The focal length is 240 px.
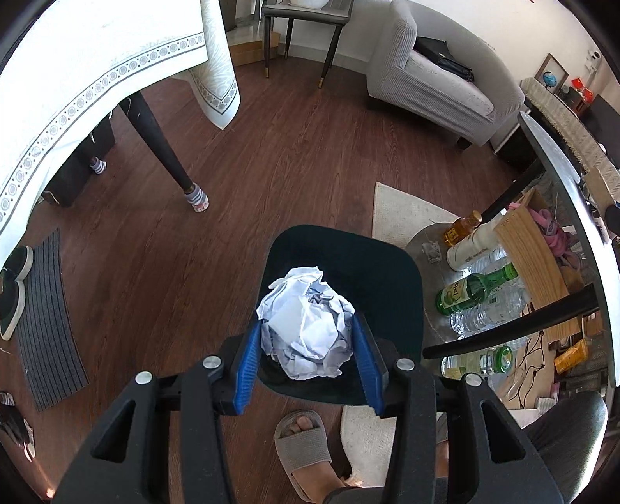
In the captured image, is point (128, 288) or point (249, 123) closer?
point (128, 288)

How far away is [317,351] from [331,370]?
0.051ft

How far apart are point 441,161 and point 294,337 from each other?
1.15 m

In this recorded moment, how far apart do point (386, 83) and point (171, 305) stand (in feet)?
3.70

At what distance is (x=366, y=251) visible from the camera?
349 mm

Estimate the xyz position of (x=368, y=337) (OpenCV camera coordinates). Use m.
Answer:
(0.025, 0.036, 0.094)

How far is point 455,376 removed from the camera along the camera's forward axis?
36.2cm

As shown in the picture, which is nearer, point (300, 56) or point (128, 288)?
point (128, 288)

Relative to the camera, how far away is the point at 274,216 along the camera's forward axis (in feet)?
2.14

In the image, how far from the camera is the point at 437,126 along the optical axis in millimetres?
1111

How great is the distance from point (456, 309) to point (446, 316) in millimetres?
52

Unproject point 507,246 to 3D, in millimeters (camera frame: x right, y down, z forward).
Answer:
(320, -11, 289)

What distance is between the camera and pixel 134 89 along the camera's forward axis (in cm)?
17.7

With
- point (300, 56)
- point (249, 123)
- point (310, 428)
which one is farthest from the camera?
point (300, 56)

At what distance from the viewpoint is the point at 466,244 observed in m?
0.46

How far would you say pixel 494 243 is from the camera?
0.39 m

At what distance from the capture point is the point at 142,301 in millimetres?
485

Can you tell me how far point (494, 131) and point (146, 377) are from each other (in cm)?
139.1

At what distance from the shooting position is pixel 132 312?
0.47 metres

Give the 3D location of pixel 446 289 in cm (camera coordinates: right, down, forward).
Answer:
(29.0, 7.8, 44.8)

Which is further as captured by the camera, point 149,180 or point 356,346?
point 149,180

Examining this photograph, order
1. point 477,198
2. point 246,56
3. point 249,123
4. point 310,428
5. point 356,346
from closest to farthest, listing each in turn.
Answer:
point 356,346 → point 310,428 → point 249,123 → point 477,198 → point 246,56

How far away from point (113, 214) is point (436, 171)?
4.051 feet
